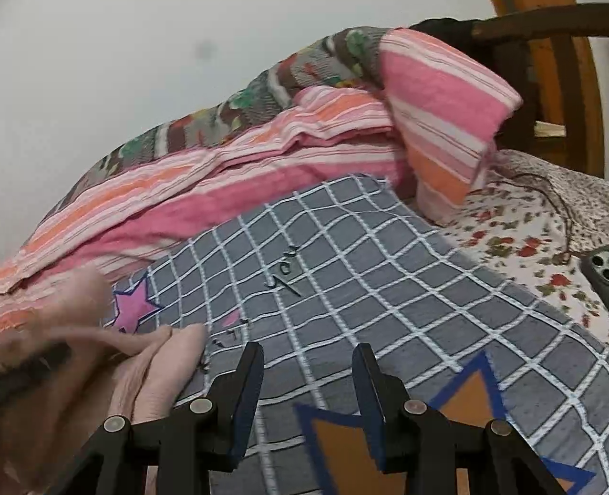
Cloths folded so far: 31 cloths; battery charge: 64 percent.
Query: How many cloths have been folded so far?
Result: So far, 31 cloths have been folded.
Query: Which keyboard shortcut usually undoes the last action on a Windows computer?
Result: Ctrl+Z
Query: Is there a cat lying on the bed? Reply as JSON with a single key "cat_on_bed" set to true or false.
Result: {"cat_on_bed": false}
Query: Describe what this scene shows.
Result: The camera looks across a bed covered with patterned fabrics, including a grey checked cover with star shapes and striped and floral cloths. A plain pale pink cloth lies bunched up at the left. Two dark gripper fingers reach in from the bottom, and a pale wall is behind the bed.
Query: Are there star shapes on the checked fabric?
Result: Yes, there are.
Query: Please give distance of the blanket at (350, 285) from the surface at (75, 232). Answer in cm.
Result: 49.8 cm
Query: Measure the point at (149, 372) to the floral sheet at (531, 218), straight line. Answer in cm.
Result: 43.3 cm
